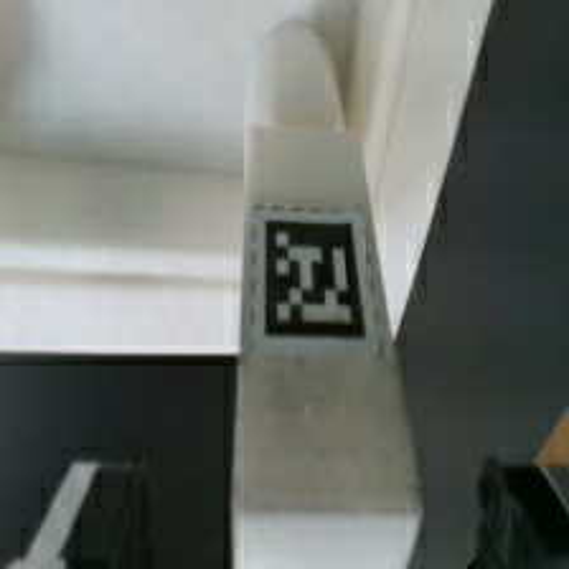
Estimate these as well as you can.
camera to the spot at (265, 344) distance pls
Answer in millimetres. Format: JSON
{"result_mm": 77}
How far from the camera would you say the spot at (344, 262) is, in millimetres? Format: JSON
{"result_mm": 88}
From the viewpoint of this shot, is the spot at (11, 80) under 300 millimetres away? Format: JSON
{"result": true}
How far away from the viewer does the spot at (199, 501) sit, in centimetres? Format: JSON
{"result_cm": 25.4}
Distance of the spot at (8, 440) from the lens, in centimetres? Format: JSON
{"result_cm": 21.1}
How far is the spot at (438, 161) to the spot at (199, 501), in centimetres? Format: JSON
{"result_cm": 19.3}
